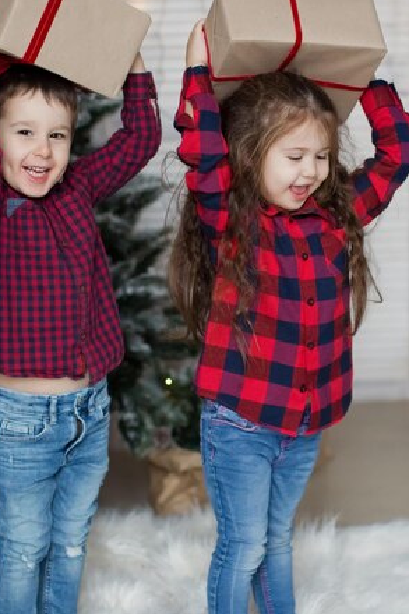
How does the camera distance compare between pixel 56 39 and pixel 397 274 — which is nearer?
pixel 56 39

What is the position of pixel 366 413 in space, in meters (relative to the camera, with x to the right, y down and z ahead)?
(0.56, 0.37, 3.83)

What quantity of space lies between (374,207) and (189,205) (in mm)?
324

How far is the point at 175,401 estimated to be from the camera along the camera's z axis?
9.09 feet

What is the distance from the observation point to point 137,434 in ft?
8.82

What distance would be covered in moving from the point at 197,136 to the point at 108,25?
24 centimetres

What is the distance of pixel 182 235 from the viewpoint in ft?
6.41

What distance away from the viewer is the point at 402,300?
396 centimetres

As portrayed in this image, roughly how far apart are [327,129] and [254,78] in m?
0.14

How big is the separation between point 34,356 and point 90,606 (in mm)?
630

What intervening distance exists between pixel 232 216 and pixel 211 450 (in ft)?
1.29

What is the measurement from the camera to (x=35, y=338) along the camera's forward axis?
72.7 inches

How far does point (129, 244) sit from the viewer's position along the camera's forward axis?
2.77 metres

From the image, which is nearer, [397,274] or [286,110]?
[286,110]

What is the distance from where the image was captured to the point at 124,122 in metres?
1.91

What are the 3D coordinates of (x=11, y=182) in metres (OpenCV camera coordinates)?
(-0.31, -0.20, 1.82)

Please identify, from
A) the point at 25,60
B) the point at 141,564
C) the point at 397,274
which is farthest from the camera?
the point at 397,274

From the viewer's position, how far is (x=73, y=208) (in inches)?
74.7

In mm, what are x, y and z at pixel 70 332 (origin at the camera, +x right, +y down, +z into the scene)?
(-223, 43, 1865)

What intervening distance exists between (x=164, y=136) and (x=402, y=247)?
46.2 inches

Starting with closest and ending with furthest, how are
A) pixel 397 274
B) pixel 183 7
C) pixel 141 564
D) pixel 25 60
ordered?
pixel 25 60 → pixel 141 564 → pixel 183 7 → pixel 397 274

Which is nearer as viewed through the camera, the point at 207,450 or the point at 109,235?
the point at 207,450

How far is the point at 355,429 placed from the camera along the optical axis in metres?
3.65
